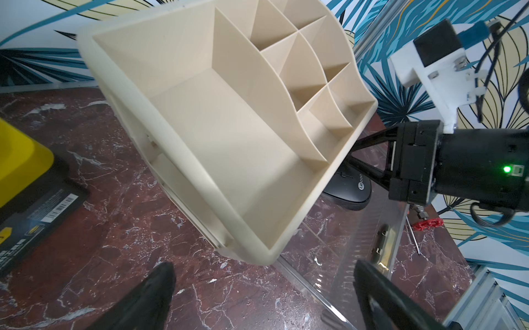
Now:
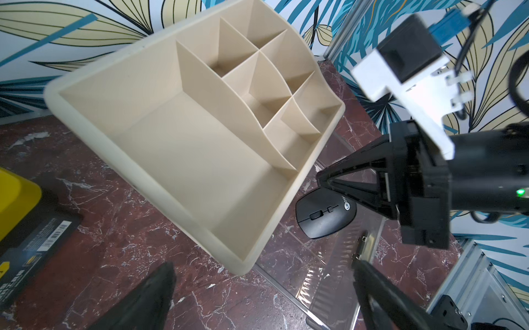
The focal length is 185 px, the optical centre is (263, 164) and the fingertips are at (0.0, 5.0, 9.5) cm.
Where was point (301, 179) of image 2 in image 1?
[332, 173]
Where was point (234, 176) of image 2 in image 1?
[262, 159]
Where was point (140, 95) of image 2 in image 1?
[171, 61]
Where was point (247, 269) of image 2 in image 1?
[272, 258]
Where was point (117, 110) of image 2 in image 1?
[147, 74]
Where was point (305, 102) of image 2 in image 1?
[336, 95]
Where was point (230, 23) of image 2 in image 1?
[269, 0]
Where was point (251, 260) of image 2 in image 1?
[278, 251]
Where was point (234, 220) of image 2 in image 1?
[257, 207]
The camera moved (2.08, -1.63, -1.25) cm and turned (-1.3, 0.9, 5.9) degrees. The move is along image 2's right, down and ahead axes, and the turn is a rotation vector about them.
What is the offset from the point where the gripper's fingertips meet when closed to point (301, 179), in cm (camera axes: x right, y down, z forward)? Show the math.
In image 1: (332, 173)
Lens distortion: small
Corrected for the turn = (332, 173) rotated by (1.3, -0.9, -5.9) degrees = (329, 162)
Disparity in x = 329 - 301 = 28 px
Pixels from centre = 329 - 263 = 66 px
Depth = (focal length * move right - pixels from centre * move ahead) / disparity = (185 * 2.08 - 66 * (-1.25)) / 28 = (384.8 - (-82.5)) / 28 = 467.3 / 28 = 16.7 cm
Right of the camera = (x - centre x) * depth / focal length = (301 - 263) * 16.7 / 185 = 3.4 cm
Down from the camera = (y - centre y) * depth / focal length = (179 - 164) * 16.7 / 185 = 1.4 cm
From the fingertips = (right, down, depth) - fingertips = (3.4, 1.4, 16.7) - (0.0, 5.0, 9.5) = (3.4, -3.6, 7.2) cm
Between the fingers? no
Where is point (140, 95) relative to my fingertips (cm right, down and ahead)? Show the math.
In image 1: (171, 61)
Lens distortion: small
Corrected for the turn = (171, 61) rotated by (1.3, -0.9, -5.9) degrees = (156, 65)
Disparity in y = 65 - 95 = -30 px
Pixels from centre = 65 - 164 = -99 px
Depth = (focal length * move down - pixels from centre * move ahead) / disparity = (185 * (-1.63) - (-99) * (-1.25)) / (-30) = (-301.55 - 123.75) / (-30) = -425.3 / (-30) = 14.2 cm
Right of the camera ~ -9.5 cm
Down from the camera ~ -5.0 cm
From the fingertips = (right, down, depth) - fingertips = (-9.5, -5.0, 14.2) - (0.0, 5.0, 9.5) = (-9.5, -10.0, 4.7) cm
Between the fingers? no
